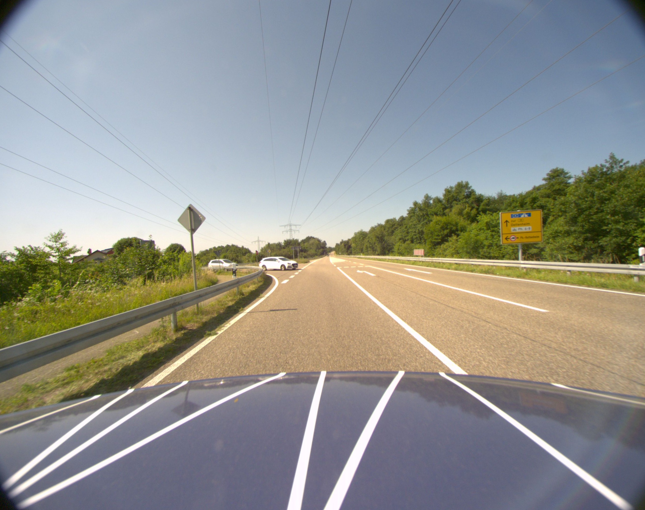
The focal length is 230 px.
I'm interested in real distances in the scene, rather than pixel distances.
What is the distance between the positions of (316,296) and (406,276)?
7688 mm

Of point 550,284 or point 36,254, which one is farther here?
point 36,254

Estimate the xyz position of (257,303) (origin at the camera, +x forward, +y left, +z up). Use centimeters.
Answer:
(839, 234, -175)

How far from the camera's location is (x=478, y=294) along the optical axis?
8.25m

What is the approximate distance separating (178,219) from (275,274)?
1469 cm

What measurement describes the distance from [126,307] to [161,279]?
25.0 feet

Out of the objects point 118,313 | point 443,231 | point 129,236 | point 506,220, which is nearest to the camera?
point 118,313

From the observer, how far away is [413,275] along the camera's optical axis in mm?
15053

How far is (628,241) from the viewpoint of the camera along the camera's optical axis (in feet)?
49.8

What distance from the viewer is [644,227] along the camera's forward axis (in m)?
13.6

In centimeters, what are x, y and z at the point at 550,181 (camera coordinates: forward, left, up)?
(5929, -5932, 1892)

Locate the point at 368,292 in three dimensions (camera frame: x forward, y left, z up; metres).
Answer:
(9.42, -1.90, -1.55)

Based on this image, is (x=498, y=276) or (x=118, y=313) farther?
(x=498, y=276)

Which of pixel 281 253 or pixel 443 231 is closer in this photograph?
pixel 443 231

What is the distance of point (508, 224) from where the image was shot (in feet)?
44.3

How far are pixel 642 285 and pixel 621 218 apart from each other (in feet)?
42.9

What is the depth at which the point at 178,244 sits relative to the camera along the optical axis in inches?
2463

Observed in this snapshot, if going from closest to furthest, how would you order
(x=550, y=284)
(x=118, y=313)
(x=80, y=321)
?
1. (x=80, y=321)
2. (x=118, y=313)
3. (x=550, y=284)

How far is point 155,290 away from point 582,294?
16.6 m

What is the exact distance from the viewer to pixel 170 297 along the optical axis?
1010 cm

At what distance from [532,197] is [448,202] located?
57.1 ft

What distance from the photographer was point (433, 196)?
55.7 meters

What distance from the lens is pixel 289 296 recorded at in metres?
9.46
